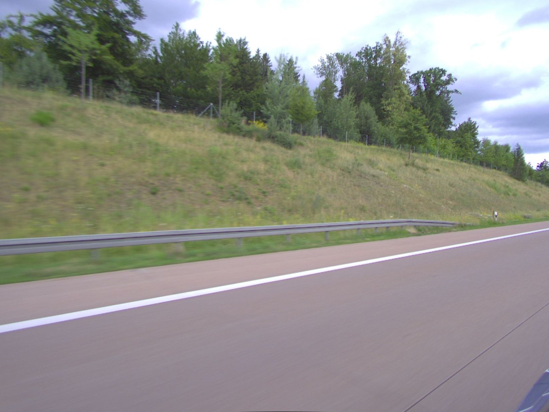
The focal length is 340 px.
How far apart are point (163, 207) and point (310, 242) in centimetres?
668

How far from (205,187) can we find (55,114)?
9.56 metres

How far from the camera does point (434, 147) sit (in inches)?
2705

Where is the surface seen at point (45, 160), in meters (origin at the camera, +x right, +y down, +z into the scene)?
(-9.63, -1.86, 14.57)

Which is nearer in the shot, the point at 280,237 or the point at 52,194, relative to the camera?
the point at 280,237

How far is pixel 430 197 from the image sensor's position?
32534 millimetres

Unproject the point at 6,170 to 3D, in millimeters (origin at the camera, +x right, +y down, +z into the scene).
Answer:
(-10130, -1284, 13118)

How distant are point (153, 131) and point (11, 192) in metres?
10.4

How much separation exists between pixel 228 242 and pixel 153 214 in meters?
3.51

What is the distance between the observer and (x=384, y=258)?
9.25m

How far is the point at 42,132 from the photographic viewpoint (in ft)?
53.9

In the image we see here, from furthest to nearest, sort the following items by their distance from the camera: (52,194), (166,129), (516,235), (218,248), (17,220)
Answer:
(166,129)
(516,235)
(52,194)
(17,220)
(218,248)

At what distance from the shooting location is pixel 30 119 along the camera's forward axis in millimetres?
17250

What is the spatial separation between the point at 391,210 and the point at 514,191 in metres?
47.2

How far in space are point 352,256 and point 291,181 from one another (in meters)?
13.7

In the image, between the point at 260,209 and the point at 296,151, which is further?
the point at 296,151

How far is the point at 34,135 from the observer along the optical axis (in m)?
15.8

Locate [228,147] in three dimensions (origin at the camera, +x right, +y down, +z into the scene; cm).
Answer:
(-323, -390, 2379)

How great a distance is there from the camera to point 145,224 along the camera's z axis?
12.5 metres

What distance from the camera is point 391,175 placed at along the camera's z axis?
34561 millimetres

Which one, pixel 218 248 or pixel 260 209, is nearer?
pixel 218 248

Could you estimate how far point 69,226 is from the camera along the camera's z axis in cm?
1139

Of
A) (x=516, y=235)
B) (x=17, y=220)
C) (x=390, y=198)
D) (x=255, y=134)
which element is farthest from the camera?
(x=255, y=134)
